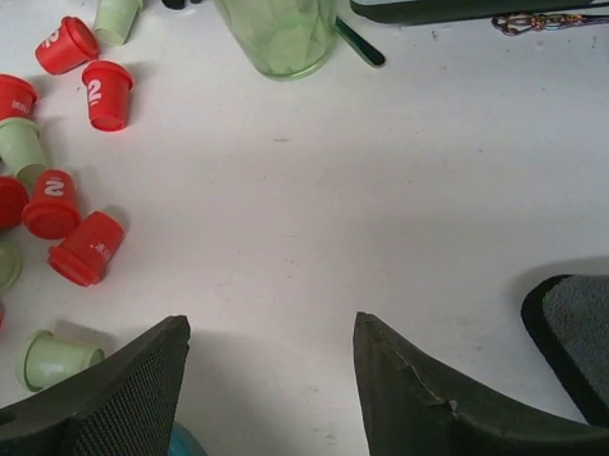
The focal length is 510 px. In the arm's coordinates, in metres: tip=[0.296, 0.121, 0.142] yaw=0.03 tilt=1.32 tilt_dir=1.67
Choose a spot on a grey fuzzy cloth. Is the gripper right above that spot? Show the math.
Grey fuzzy cloth: pixel (604, 329)
Going straight down, the gripper lands at: (329, 405)
Gap right in the image ≈ 0.125 m
Gap up in the image ≈ 0.019 m
Image right, in the arm's axes = (cos(yaw), sin(yaw)) = (cos(0.03), sin(0.03)) = (1.000, 0.030)
Image up, in the arm's axes = (-sin(yaw), cos(yaw)) = (-0.030, 1.000)
Move = gap right × image right + gap up × image up = 0.125 × (1.000, 0.030) + 0.019 × (-0.030, 1.000) = (0.124, 0.023) m
Goal = tip + move = (0.296, 0.121) + (0.124, 0.023) = (0.420, 0.144) m
Distance to move = √(0.124² + 0.023²) = 0.126 m
Lined up (within 0.02 m)? 0.126 ≥ 0.02, so no
